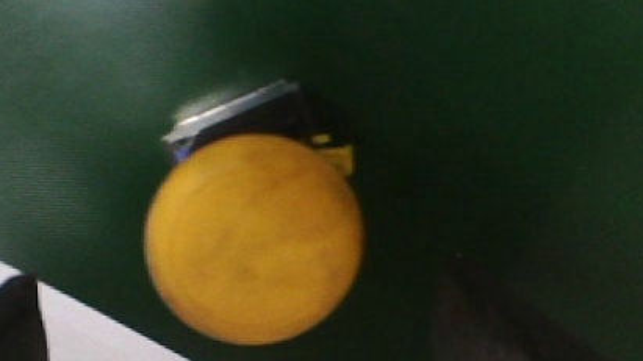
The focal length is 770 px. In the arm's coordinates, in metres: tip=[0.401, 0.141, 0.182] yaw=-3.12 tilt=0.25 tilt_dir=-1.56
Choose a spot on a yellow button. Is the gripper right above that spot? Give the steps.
Yellow button: pixel (254, 236)
Going straight down, the gripper lands at: (249, 261)
Gap right in the picture: about 0.001 m
Gap up in the picture: about 0.005 m
Picture right, in the arm's axes = (cos(yaw), sin(yaw)) = (cos(-3.12), sin(-3.12)) = (-1.000, -0.022)
Picture up, in the arm's axes = (-sin(yaw), cos(yaw)) = (0.022, -1.000)
Move = gap right * picture right + gap up * picture up = 0.001 * (-1.000, -0.022) + 0.005 * (0.022, -1.000) = (-0.001, -0.005) m
Target = tip + move = (0.401, 0.141) + (-0.001, -0.005) = (0.400, 0.136) m
Distance to move = sqrt((-0.001)^2 + (-0.005)^2) = 0.005 m
Lined up (within 0.02 m)? 0.005 < 0.02, so yes
